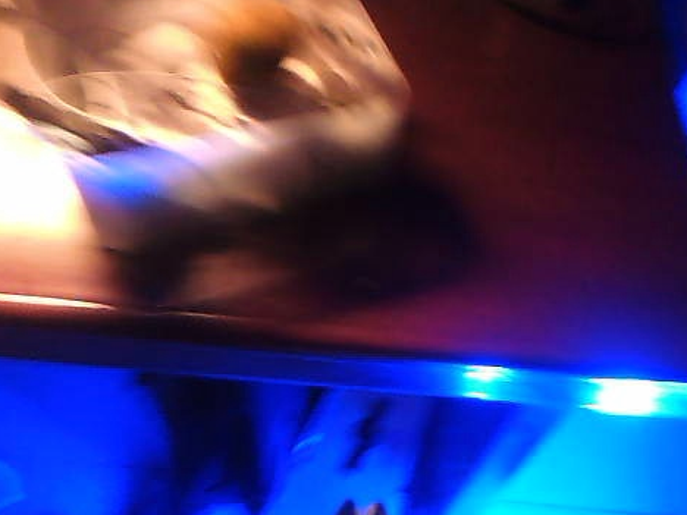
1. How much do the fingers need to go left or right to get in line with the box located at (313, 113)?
69 millimeters to the left.
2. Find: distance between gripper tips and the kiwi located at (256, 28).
398 millimeters.
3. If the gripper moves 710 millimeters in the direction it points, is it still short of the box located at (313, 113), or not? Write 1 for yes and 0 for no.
0
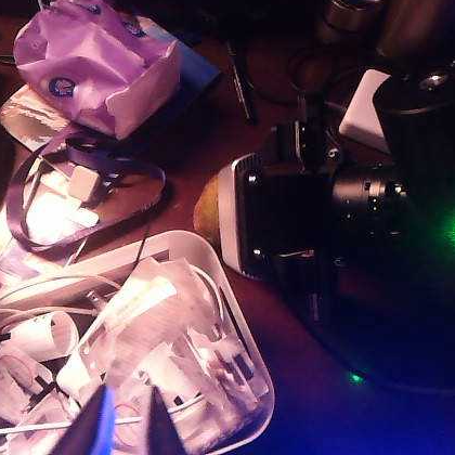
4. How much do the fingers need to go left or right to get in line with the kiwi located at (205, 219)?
31 millimeters to the right.
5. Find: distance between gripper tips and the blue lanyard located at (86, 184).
375 millimeters.
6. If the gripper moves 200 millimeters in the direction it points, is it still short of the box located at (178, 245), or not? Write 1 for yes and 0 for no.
1
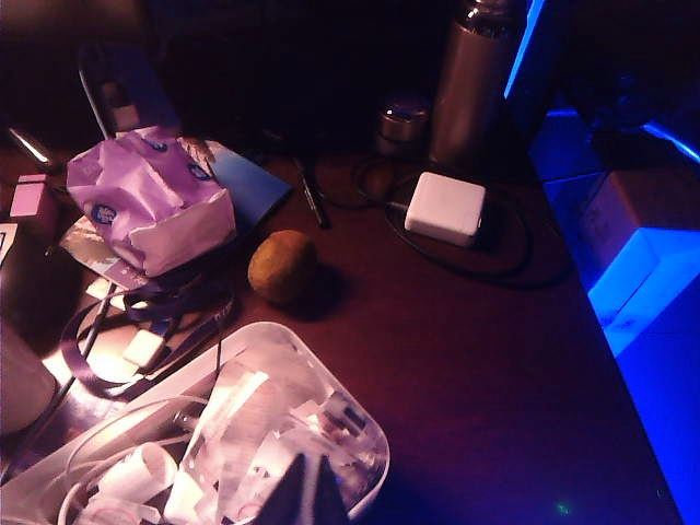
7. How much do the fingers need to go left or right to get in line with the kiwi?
64 millimeters to the left.
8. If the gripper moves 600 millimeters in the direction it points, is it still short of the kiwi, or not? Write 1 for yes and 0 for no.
0
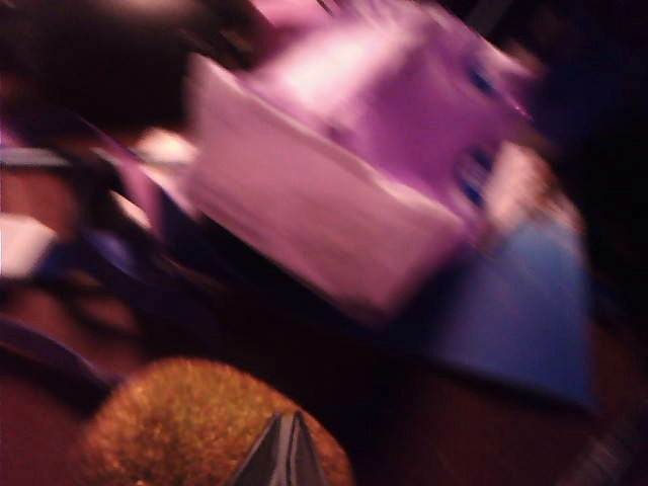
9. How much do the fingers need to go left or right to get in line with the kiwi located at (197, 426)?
24 millimeters to the left.
